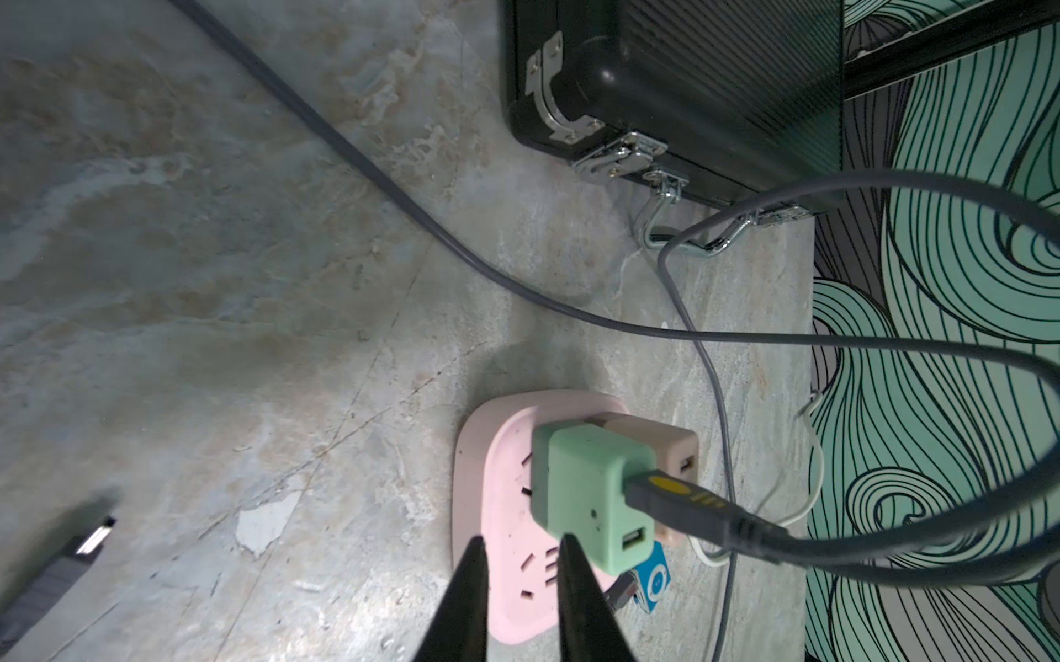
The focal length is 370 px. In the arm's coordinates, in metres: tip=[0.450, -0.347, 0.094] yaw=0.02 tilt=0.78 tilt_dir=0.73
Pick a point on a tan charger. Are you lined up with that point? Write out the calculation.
Tan charger: pixel (679, 447)
Where the gripper would land if it went straight down: (410, 464)
Offset right in the picture ~ 0.078 m
Offset up in the picture ~ 0.010 m
Picture right, in the arm's axes = (cos(yaw), sin(yaw)) = (cos(0.02), sin(0.02)) = (1.000, 0.020)
Picture up, in the arm's axes = (-sin(yaw), cos(yaw)) = (-0.020, 1.000)
Move = offset right * picture right + offset up * picture up = 0.078 * (1.000, 0.020) + 0.010 * (-0.020, 1.000) = (0.078, 0.012) m
Target = tip + move = (0.450, -0.347) + (0.078, 0.012) = (0.528, -0.335) m
Distance to move = sqrt(0.078**2 + 0.012**2) = 0.079 m
Lined up (within 0.02 m)? 0.079 >= 0.02, so no
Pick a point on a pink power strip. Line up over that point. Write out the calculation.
Pink power strip: pixel (493, 503)
Where the gripper would land if it went straight down: (410, 464)
Offset right in the picture ~ 0.024 m
Offset up in the picture ~ -0.012 m
Picture right, in the arm's axes = (cos(yaw), sin(yaw)) = (cos(0.02), sin(0.02)) = (1.000, 0.020)
Picture up, in the arm's axes = (-sin(yaw), cos(yaw)) = (-0.020, 1.000)
Move = offset right * picture right + offset up * picture up = 0.024 * (1.000, 0.020) + (-0.012) * (-0.020, 1.000) = (0.024, -0.012) m
Target = tip + move = (0.450, -0.347) + (0.024, -0.012) = (0.474, -0.359) m
Distance to move = sqrt(0.024**2 + (-0.012)**2) = 0.027 m
Lined up to begin with (within 0.02 m)? 0.027 >= 0.02, so no
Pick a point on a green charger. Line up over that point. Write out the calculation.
Green charger: pixel (595, 498)
Where the gripper would land if it went straight down: (410, 464)
Offset right in the picture ~ 0.041 m
Offset up in the picture ~ -0.002 m
Picture right, in the arm's axes = (cos(yaw), sin(yaw)) = (cos(0.02), sin(0.02)) = (1.000, 0.020)
Picture up, in the arm's axes = (-sin(yaw), cos(yaw)) = (-0.020, 1.000)
Move = offset right * picture right + offset up * picture up = 0.041 * (1.000, 0.020) + (-0.002) * (-0.020, 1.000) = (0.041, -0.001) m
Target = tip + move = (0.450, -0.347) + (0.041, -0.001) = (0.491, -0.348) m
Distance to move = sqrt(0.041**2 + (-0.001)**2) = 0.041 m
Lined up to begin with (within 0.02 m)? 0.041 >= 0.02, so no
